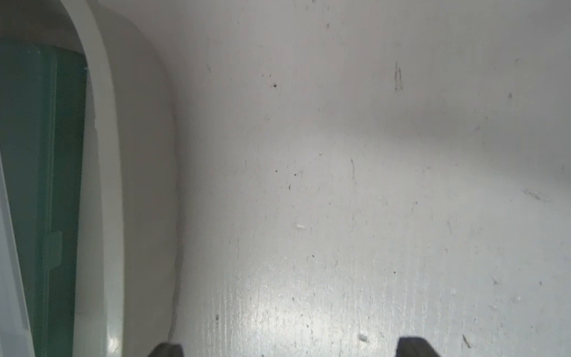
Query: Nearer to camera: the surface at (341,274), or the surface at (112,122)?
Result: surface at (112,122)
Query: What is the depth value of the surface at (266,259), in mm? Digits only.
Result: 182
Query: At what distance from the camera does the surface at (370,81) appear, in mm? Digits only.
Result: 156
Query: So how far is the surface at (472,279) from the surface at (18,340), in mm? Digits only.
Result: 214
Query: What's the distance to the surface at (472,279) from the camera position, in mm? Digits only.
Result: 163
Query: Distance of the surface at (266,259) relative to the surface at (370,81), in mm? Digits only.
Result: 91
